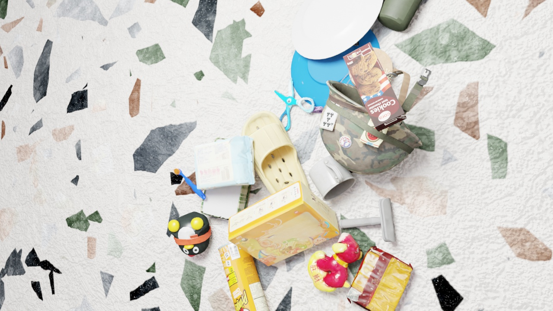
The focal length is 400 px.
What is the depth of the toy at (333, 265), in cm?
84.4
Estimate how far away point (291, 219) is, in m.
0.825
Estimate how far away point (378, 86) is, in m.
0.657
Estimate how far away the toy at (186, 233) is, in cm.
100.8
